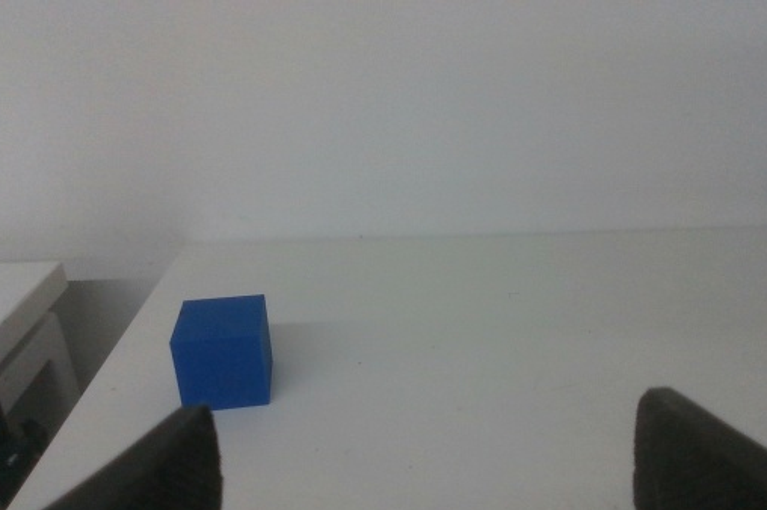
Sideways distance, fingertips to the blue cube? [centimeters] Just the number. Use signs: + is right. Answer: -11.4
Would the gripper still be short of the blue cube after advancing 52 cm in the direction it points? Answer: no
